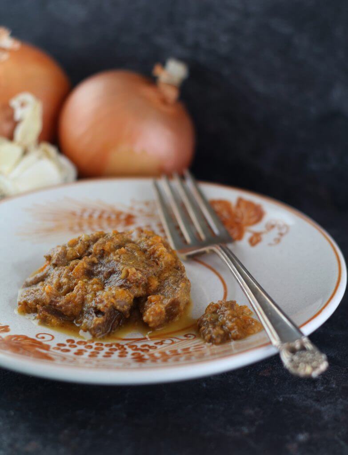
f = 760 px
Query: Whats the length of the piece of beef located at 108,282
Result: about 7.9 centimeters
Query: narrower than 13 centimeters, the onion located at 128,124? Return a boolean.
Result: true
